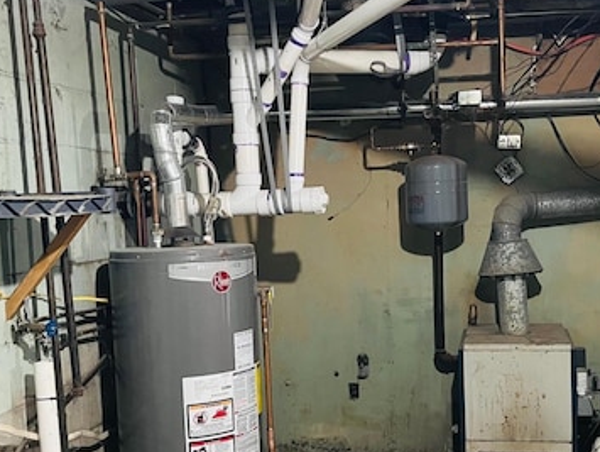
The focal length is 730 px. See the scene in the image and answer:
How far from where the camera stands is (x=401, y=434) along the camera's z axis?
3.78 metres

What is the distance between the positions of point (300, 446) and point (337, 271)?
0.98 meters

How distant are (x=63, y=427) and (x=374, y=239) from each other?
6.25 feet

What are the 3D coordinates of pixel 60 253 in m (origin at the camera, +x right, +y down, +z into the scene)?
(-0.72, 0.09, 2.28)

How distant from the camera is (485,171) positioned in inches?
143

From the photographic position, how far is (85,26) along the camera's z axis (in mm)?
2926

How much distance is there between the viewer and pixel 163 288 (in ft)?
8.19

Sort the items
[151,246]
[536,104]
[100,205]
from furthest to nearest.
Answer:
[536,104]
[151,246]
[100,205]

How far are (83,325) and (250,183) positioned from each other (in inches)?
35.1

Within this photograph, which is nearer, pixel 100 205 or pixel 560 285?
pixel 100 205

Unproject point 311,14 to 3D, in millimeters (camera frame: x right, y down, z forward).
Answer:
(48, -731, 2587)

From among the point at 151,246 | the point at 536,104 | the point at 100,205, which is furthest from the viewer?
the point at 536,104

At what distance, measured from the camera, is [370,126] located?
3.75m

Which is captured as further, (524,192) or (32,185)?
(524,192)

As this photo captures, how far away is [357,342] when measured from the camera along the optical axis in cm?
383

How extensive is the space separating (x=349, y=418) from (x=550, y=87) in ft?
6.60

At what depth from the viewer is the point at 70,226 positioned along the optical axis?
2.25 metres

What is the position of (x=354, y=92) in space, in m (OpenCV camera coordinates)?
(0.29, -0.68, 3.77)

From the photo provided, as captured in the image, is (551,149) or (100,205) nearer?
(100,205)

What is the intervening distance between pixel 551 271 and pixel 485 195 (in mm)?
511

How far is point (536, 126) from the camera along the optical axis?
3545 millimetres

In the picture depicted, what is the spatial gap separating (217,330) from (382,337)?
1496 mm

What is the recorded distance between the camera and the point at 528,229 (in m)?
3.58
